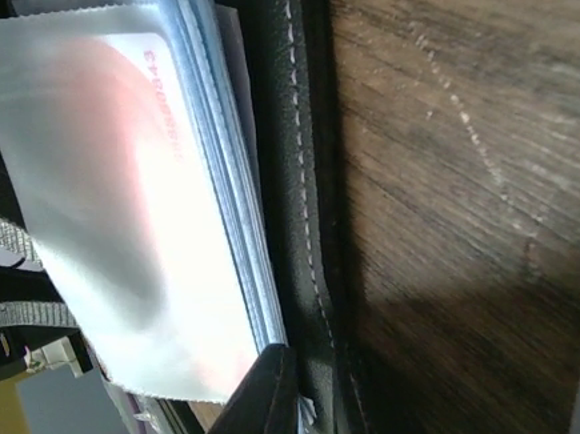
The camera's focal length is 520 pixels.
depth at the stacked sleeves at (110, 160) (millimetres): 97
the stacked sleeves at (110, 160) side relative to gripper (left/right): left
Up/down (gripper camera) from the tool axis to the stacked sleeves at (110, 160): up
